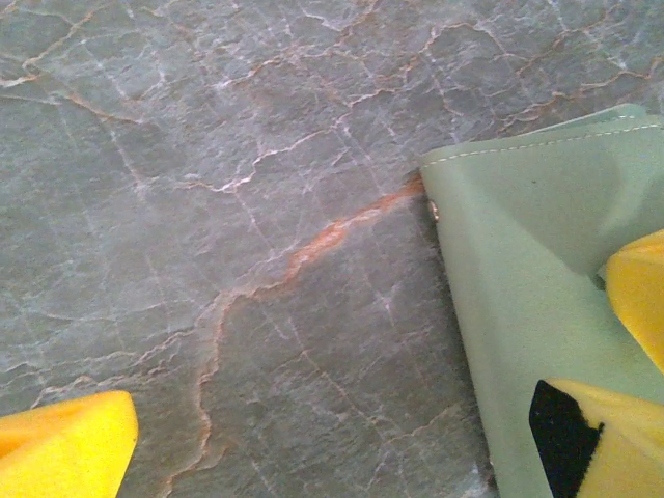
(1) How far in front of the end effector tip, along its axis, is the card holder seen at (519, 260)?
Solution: 2.9cm more.
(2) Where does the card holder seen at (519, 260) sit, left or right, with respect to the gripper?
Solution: The answer is right.
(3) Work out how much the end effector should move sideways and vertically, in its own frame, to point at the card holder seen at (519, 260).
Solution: Shift 5.0cm to the right and 2.2cm up.
